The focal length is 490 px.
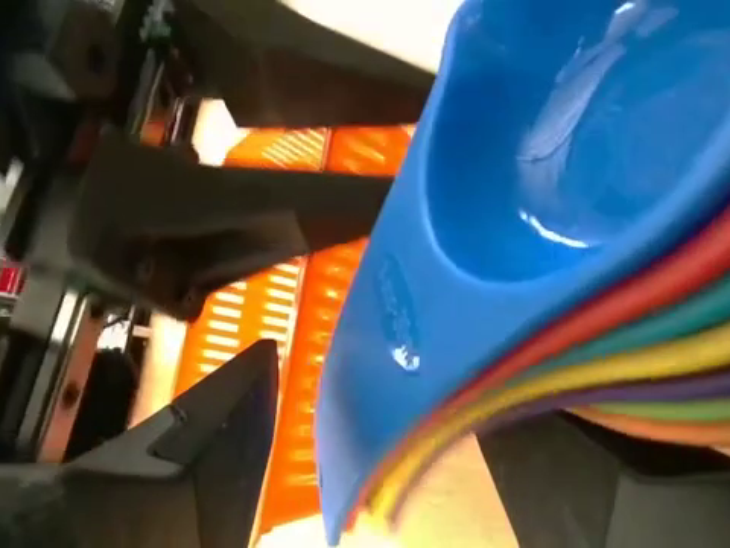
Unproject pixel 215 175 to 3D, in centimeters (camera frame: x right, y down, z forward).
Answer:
(-3.4, -2.2, 11.0)

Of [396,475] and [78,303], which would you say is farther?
[78,303]

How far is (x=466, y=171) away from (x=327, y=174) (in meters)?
0.04

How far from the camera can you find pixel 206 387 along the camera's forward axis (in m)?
0.07

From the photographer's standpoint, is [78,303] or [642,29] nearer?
[642,29]

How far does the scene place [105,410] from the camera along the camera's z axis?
132 mm

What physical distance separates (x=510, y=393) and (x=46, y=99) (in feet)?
0.38

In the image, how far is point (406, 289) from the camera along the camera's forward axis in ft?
0.25

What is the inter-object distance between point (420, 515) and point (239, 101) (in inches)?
5.62

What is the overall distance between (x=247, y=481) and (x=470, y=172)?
6.0 cm

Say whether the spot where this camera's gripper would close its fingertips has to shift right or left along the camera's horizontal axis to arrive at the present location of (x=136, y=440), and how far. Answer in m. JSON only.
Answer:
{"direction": "left", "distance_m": 0.032}

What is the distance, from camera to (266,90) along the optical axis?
13.7cm

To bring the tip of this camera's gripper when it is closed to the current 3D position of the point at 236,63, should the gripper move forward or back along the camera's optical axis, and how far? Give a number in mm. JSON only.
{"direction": "forward", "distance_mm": 21}

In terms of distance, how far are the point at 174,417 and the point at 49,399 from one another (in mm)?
61

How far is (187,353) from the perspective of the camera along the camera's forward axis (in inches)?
8.98

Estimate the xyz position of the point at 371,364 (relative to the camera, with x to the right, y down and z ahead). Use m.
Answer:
(0.001, 0.015, 0.083)

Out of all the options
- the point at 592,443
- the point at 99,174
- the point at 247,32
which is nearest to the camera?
the point at 592,443

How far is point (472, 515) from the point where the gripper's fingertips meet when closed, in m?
0.07

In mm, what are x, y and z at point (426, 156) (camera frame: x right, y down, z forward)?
(10, -19, 79)

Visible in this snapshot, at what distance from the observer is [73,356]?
0.357 ft

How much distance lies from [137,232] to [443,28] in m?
0.18

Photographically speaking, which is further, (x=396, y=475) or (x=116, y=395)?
(x=116, y=395)

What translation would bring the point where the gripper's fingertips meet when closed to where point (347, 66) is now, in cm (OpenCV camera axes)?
(-0.8, -7.0, 1.4)

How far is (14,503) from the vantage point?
0.106 feet

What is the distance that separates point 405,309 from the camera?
7.7cm

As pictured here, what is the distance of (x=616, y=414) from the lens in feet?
0.21

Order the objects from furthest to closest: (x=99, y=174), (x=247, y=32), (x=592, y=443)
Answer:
(x=247, y=32)
(x=99, y=174)
(x=592, y=443)
